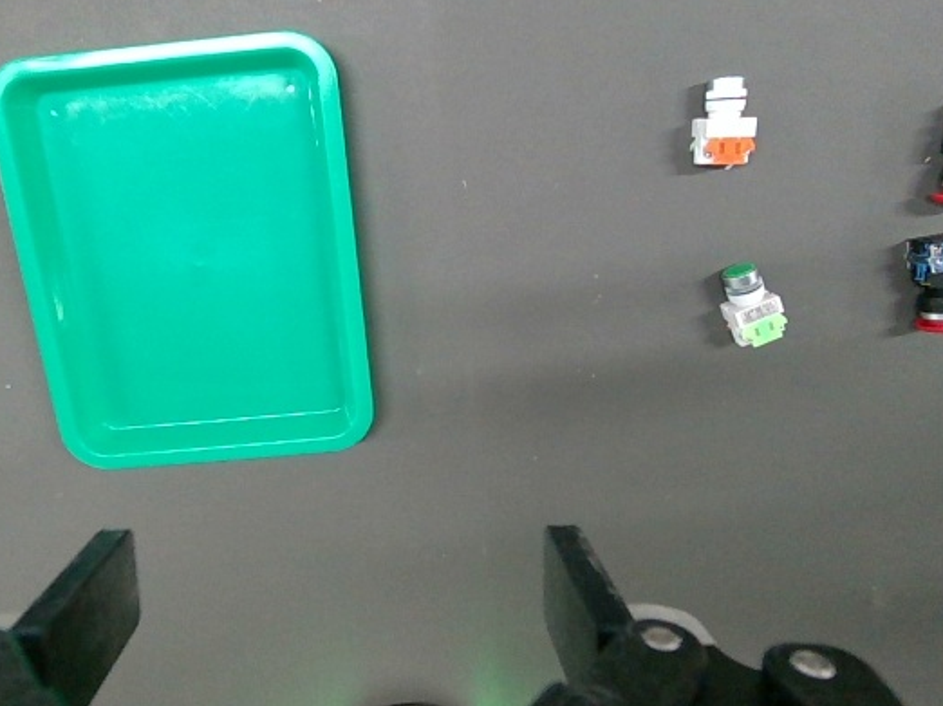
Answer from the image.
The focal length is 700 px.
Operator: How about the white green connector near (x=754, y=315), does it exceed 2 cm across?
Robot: yes
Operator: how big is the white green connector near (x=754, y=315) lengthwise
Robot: approx. 6.7 cm
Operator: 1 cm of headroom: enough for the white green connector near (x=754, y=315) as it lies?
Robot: no
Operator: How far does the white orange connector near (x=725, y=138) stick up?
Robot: approx. 2.9 cm
